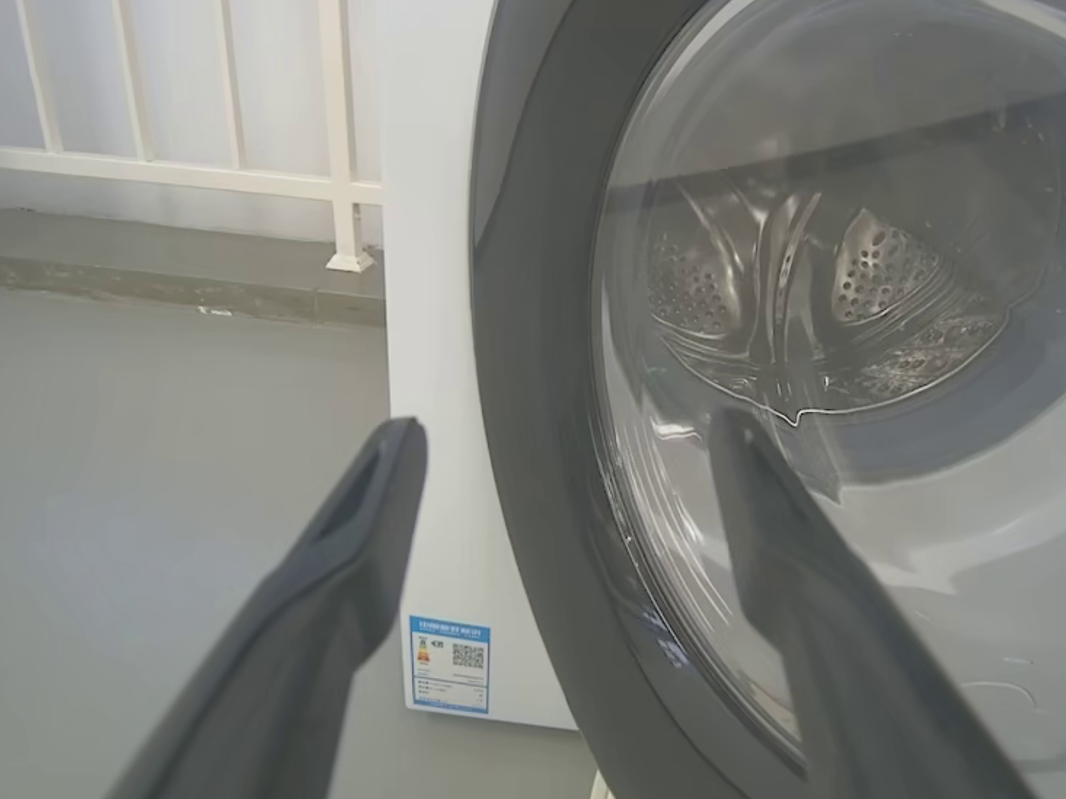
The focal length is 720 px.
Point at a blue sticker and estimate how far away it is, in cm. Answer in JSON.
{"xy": [449, 645], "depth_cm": 55.5}
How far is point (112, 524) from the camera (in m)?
0.785
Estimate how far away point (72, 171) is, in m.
1.255
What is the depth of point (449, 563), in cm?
52.0
